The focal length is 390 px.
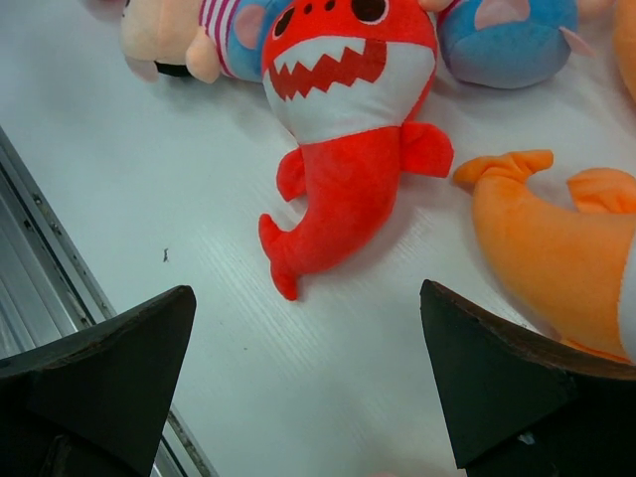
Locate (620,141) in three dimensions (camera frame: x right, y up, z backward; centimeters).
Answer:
(20.2, 6.7, -26.1)

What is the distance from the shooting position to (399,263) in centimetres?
28.8

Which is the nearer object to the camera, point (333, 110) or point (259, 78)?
point (333, 110)

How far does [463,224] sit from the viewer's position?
0.281 m

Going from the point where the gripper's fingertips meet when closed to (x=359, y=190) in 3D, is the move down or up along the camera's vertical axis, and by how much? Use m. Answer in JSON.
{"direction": "up", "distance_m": 0.051}

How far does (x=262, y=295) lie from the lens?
0.316 meters

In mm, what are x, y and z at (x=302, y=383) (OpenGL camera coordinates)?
(-13, -105, -292)

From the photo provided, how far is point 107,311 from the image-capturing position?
359 millimetres

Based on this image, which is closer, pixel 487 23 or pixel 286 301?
pixel 487 23

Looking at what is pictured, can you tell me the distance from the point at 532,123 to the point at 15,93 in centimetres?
56.0

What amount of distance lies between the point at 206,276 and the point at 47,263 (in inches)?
7.41

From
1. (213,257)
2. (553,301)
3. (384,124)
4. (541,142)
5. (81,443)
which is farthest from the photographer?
(213,257)

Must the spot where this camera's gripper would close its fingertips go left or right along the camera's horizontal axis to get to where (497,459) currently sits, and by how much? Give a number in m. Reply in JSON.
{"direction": "right", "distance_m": 0.044}

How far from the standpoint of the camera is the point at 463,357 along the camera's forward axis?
10.4 centimetres

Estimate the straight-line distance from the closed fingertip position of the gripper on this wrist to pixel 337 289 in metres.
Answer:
0.152

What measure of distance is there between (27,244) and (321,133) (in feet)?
1.171

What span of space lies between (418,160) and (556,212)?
85 millimetres

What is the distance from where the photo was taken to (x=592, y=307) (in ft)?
0.640

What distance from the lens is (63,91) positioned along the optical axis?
0.442m

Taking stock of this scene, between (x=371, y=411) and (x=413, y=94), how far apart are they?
0.214 metres

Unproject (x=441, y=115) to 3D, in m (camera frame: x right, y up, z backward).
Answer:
(0.094, 0.097, -0.303)

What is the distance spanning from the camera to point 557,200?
0.265 m

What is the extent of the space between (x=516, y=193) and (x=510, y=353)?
18.8 centimetres

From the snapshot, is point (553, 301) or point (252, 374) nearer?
point (553, 301)

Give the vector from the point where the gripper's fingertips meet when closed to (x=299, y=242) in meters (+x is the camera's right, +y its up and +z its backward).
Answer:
(-0.009, 0.018, -0.123)

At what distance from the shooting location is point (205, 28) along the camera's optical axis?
1.001 ft

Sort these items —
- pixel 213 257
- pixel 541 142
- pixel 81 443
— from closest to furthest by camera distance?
pixel 81 443 → pixel 541 142 → pixel 213 257
